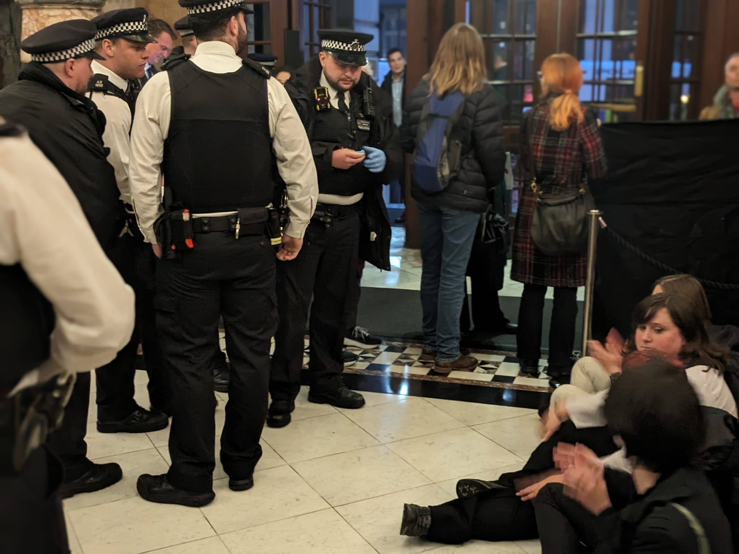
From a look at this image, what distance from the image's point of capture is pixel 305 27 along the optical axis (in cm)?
634

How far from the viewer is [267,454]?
3307 mm

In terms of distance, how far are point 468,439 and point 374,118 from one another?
140cm

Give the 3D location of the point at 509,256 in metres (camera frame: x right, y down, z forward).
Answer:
(1.07, -0.16, 6.51)

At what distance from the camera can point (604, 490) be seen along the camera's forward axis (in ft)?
6.32

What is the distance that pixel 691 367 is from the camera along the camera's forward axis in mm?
2369

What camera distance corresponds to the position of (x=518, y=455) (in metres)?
3.28

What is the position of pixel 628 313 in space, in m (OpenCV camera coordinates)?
(1.24, 0.17, 4.09)

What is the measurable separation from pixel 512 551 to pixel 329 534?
1.88 ft

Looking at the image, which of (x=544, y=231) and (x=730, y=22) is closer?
(x=544, y=231)

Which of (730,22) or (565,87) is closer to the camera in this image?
(565,87)

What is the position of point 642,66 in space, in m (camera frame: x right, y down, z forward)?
(1.97, -1.52, 6.17)

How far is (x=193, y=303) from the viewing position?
283cm

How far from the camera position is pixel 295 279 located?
138 inches

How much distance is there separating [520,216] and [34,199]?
10.00 feet

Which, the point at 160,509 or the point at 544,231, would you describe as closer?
the point at 160,509

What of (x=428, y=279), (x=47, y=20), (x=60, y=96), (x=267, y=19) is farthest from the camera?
(x=267, y=19)

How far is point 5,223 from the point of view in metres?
1.31

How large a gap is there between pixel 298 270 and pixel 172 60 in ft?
3.52

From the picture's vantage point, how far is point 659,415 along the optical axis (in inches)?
70.9

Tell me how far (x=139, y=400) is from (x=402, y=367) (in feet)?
4.23

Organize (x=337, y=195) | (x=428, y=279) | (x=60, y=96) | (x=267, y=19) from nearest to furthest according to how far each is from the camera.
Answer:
(x=60, y=96) < (x=337, y=195) < (x=428, y=279) < (x=267, y=19)

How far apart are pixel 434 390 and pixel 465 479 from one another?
1.27 metres
